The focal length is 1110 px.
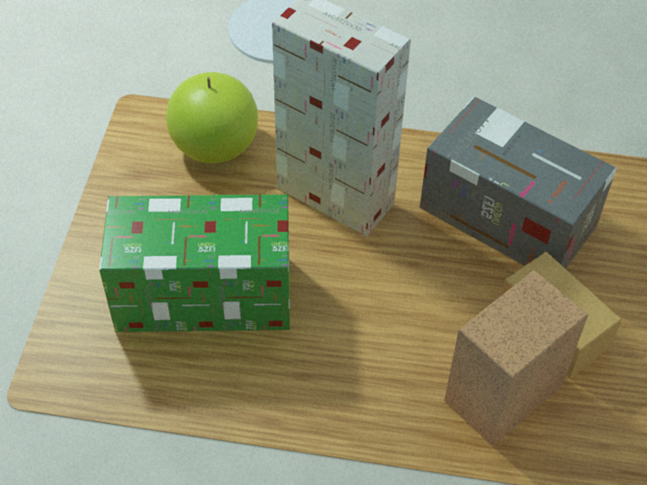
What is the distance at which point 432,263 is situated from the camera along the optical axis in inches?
33.27

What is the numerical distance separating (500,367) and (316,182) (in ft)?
0.77

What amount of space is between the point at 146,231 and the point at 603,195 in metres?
0.34

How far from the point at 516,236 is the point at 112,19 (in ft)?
1.41

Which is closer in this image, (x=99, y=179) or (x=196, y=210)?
(x=196, y=210)

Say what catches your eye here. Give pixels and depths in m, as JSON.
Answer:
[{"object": "box", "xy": [513, 356], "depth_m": 0.687}]

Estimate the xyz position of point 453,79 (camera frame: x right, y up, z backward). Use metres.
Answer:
(0.113, 0.142, -0.966)

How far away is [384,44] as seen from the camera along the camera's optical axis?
2.415 feet

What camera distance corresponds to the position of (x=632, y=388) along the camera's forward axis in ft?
2.56

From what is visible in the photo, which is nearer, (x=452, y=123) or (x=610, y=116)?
(x=452, y=123)

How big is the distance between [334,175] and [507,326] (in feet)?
0.65

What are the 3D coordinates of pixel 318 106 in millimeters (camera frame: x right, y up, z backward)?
(-4, 96, -781)

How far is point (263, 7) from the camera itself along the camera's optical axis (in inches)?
39.92

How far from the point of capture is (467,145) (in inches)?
32.36

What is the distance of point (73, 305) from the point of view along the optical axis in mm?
817

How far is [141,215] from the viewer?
76.9 cm

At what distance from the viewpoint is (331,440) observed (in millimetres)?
754

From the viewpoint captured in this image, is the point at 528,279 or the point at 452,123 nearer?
the point at 528,279
